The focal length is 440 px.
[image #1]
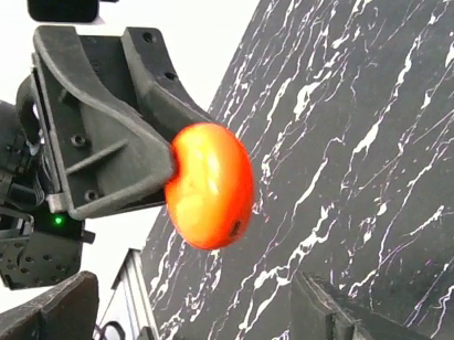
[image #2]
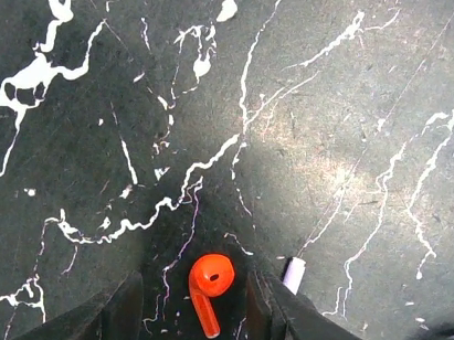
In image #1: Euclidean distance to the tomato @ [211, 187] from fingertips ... 3.3 centimetres
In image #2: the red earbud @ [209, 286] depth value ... 16.1 centimetres
